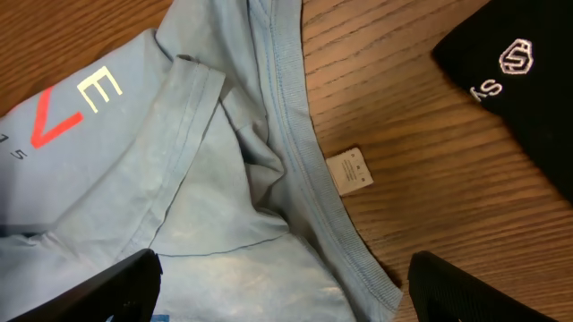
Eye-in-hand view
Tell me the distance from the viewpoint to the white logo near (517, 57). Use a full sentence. In camera coordinates, the white logo near (517, 57) has a depth of 0.148m.
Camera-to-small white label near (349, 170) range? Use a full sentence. The depth of the small white label near (349, 170) is 0.195m.
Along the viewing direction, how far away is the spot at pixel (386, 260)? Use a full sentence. The spot at pixel (386, 260) sits 0.202m from the camera.
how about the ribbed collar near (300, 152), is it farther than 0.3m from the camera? No
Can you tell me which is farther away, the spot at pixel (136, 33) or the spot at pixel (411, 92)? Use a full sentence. Comparing how far the spot at pixel (136, 33) and the spot at pixel (411, 92) are from the camera, the farther is the spot at pixel (136, 33).
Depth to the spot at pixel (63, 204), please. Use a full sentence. The spot at pixel (63, 204) appears at a camera distance of 0.252m.
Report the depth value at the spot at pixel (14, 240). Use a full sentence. In camera coordinates, the spot at pixel (14, 240) has a depth of 0.261m.
